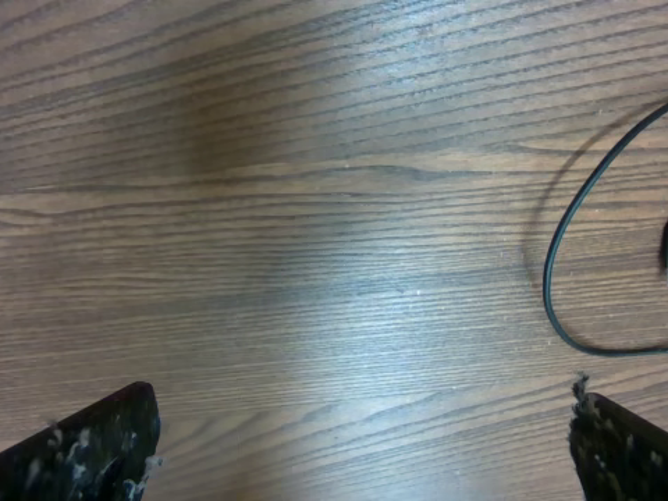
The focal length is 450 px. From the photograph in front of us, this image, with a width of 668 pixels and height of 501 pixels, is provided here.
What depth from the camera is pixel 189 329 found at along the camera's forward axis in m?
0.28

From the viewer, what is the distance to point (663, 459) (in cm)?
6.3

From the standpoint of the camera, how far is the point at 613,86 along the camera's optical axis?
0.22 meters

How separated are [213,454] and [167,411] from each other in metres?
0.05

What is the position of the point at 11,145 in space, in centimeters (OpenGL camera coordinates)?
(-15.8, 5.2, -23.5)

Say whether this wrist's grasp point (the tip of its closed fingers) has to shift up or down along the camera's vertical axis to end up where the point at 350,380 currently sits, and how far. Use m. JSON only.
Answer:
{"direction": "down", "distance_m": 0.052}

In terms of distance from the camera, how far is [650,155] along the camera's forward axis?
0.23 m

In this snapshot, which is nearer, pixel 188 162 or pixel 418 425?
pixel 188 162

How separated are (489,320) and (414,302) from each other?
51 millimetres

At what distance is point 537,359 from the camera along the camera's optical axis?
292 mm

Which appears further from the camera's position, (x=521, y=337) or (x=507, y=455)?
(x=507, y=455)

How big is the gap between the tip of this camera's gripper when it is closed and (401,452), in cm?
26.1

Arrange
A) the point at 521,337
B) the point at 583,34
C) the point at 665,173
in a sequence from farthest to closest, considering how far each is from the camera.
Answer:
the point at 521,337 → the point at 665,173 → the point at 583,34

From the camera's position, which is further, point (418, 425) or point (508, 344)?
point (418, 425)

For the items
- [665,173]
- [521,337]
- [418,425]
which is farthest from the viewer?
[418,425]

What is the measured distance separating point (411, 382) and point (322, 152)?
163mm

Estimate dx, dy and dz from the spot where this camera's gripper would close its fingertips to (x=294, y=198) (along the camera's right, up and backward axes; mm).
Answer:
(-28, 62, -151)

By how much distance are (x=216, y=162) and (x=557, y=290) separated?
0.700 ft

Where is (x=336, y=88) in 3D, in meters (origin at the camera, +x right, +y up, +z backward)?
(0.001, 0.080, -0.223)

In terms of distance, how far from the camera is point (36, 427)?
31.0 cm

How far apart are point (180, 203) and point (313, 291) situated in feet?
0.29

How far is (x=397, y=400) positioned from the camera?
0.30 metres

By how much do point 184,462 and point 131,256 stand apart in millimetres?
161

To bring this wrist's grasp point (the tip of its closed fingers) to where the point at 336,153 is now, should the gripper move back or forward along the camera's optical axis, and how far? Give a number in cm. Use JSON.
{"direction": "forward", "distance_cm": 14.1}

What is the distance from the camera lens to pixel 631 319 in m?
0.28

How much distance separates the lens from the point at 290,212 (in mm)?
249

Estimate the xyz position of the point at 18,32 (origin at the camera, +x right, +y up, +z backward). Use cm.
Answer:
(-14.1, 9.8, -21.4)
